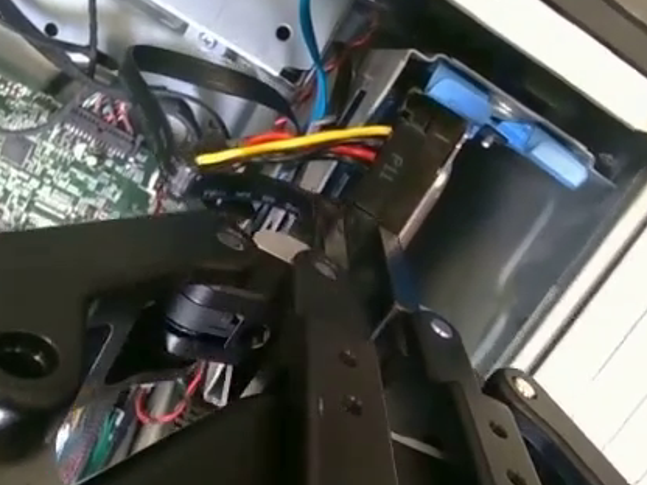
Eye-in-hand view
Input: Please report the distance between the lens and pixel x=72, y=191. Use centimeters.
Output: 29 centimeters
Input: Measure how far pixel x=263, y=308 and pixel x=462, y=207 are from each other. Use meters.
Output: 0.16 meters
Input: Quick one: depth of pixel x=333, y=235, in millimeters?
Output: 137 millimeters
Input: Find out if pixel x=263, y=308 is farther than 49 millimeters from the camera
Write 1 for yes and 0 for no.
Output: 1
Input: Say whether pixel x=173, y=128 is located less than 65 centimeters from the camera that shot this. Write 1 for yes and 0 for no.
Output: 1
